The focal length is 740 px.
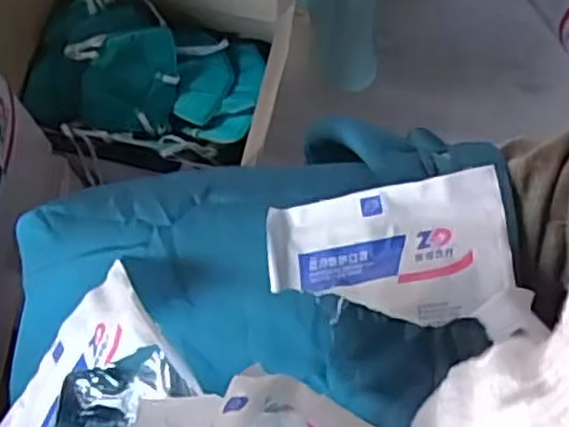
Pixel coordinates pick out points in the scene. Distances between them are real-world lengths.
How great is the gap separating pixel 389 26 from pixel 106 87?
419 mm

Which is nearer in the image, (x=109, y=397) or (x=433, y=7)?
(x=109, y=397)

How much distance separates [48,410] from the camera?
0.435 metres

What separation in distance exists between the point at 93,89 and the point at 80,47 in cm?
4.7

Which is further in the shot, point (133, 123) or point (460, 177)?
point (133, 123)

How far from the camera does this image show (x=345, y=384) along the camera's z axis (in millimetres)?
425

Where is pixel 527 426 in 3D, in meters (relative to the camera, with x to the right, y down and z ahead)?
(0.086, 0.075, 0.261)

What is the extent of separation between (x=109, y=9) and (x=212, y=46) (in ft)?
0.394

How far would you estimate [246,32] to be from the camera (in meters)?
0.866

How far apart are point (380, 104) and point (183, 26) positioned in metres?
0.292

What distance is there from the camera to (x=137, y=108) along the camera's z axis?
82.6cm

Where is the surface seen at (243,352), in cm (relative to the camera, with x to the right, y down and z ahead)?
(-2.4, 7.9, 42.5)

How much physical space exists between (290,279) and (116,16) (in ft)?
1.706

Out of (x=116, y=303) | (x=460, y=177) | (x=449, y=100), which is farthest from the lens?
(x=449, y=100)

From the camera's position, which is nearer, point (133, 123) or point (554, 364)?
point (554, 364)

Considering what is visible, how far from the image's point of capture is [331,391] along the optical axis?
16.84 inches

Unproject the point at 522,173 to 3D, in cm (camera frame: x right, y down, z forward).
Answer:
(13.4, -2.3, 41.6)

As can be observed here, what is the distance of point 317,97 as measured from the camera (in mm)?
962

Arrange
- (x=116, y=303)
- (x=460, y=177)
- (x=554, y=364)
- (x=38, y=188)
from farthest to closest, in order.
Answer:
(x=38, y=188) → (x=116, y=303) → (x=460, y=177) → (x=554, y=364)

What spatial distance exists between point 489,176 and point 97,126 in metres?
0.558

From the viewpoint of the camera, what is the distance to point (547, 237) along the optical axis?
403 millimetres

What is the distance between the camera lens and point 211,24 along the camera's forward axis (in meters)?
0.860

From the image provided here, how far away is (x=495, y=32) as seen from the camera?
1028mm
